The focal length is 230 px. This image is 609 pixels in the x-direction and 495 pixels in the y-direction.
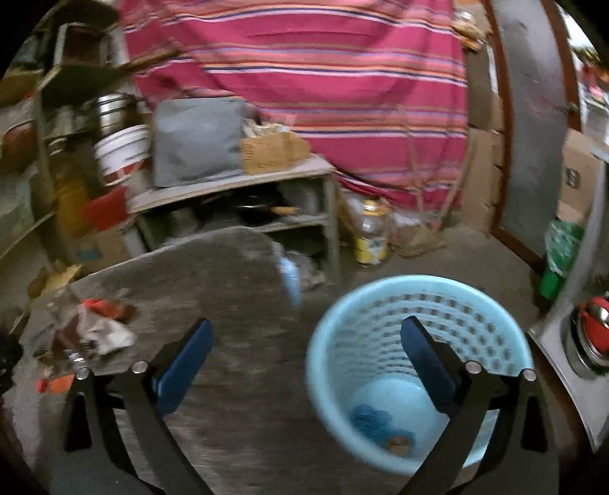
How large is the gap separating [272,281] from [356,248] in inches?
32.00

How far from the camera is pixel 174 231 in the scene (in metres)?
0.88

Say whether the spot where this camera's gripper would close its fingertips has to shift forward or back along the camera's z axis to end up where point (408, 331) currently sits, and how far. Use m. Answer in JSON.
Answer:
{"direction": "back", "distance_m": 0.031}

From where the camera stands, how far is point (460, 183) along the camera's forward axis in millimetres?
1225

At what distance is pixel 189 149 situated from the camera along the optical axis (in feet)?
2.41

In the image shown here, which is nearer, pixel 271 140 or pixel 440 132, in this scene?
pixel 271 140

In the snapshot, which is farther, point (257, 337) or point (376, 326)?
point (376, 326)

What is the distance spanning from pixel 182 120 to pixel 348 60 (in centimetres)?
81.7

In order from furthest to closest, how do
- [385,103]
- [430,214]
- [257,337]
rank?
1. [430,214]
2. [385,103]
3. [257,337]

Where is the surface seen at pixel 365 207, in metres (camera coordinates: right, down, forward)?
(0.274, -0.199, 1.038)

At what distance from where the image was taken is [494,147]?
1001 mm

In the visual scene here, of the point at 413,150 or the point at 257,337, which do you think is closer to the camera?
the point at 257,337

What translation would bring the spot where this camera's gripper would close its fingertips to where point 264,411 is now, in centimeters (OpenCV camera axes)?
(-3.7, 10.5, 4.0)

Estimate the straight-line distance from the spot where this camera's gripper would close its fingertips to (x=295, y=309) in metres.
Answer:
0.20

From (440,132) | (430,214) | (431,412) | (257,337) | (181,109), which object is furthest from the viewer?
(430,214)

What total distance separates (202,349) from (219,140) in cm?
80.3

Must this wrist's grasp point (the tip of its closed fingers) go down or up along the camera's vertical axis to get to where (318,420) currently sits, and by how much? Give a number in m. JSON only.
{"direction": "down", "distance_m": 0.106}

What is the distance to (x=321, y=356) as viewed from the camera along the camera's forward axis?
21.0 cm

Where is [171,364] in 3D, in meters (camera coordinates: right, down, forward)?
(-0.049, 0.042, 0.068)

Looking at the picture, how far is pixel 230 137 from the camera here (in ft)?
2.37

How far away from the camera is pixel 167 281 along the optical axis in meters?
0.37

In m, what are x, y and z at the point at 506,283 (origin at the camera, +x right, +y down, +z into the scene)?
(1.032, 0.170, 0.869)

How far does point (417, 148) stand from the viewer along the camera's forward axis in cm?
111.3

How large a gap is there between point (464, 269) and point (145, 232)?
4.911ft

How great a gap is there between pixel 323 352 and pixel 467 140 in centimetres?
156.3

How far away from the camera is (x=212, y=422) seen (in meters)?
0.16

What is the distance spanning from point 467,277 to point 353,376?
97.6cm
